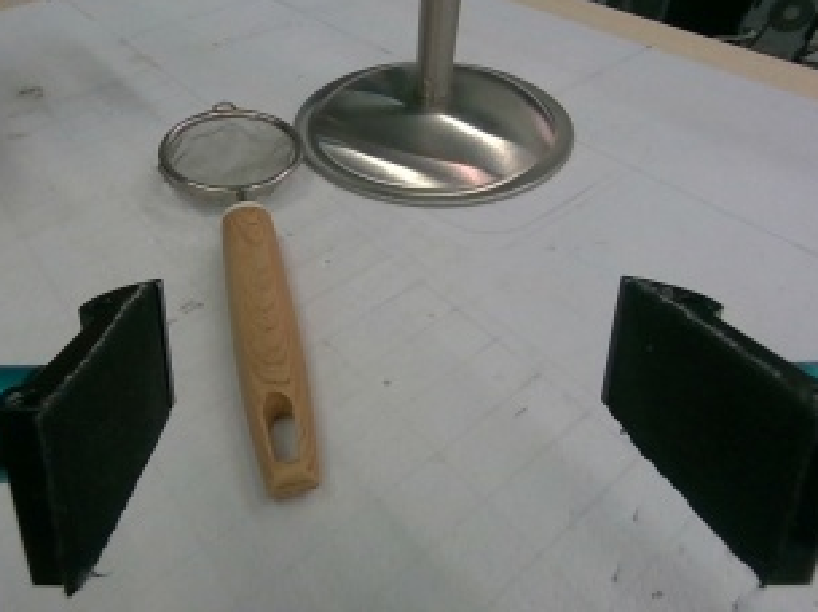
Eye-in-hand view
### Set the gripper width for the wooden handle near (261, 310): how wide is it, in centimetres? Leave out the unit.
2.1

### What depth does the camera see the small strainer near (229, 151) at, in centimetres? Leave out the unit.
30.7

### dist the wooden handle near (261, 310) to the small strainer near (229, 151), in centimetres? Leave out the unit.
13.4

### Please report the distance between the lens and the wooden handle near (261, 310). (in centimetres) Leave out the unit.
20.4

